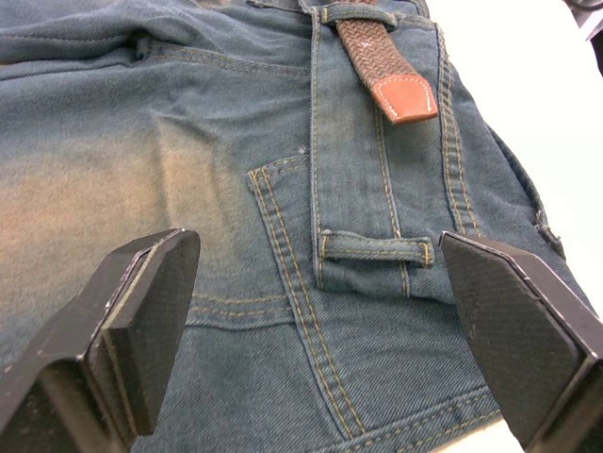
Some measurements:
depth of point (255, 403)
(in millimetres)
Approx. 129 mm
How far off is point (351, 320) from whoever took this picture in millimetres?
Approx. 144 mm
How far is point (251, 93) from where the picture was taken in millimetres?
Approx. 192 mm
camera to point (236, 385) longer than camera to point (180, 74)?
No
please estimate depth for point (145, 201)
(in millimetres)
Approx. 160 mm
